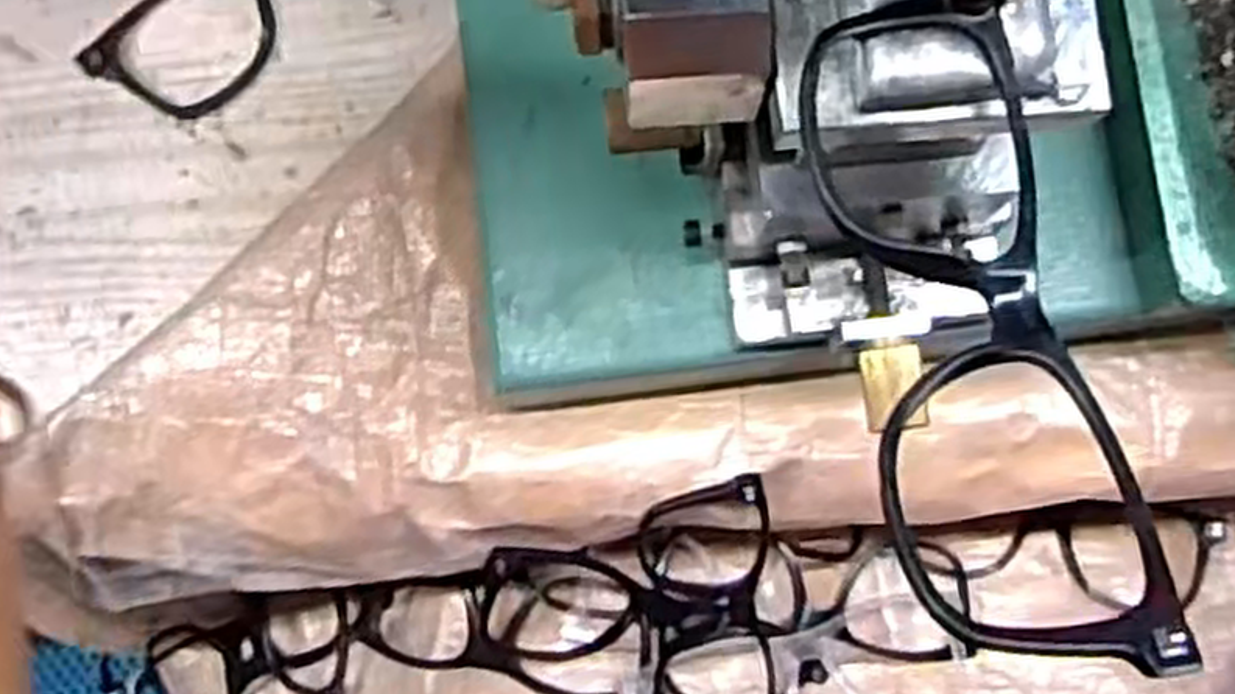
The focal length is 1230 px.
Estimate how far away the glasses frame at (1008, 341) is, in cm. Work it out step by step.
Edges: (861, 12), (1064, 657)
True size ~ 12.9 cm
Size in pixels = sqrt((1064 - 861)**2 + (657 - 12)**2) = 676 px
Depth = focal length * true size / size in pixels = 1230 * 12.9 / 676 = 23.5 cm
